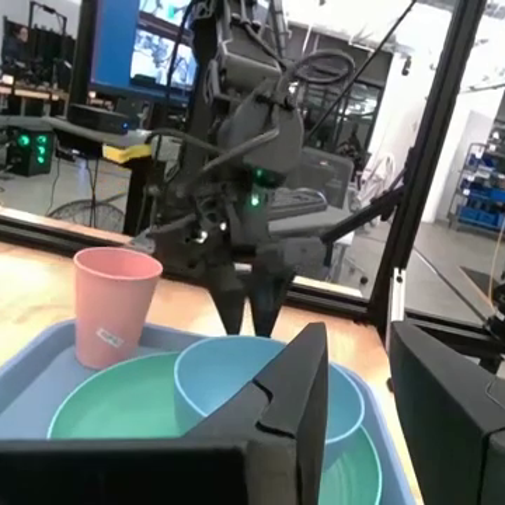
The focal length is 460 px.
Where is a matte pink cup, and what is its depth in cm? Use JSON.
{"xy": [115, 305], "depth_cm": 42.5}
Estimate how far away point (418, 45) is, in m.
5.27
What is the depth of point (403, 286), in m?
0.76
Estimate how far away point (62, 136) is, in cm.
126.0
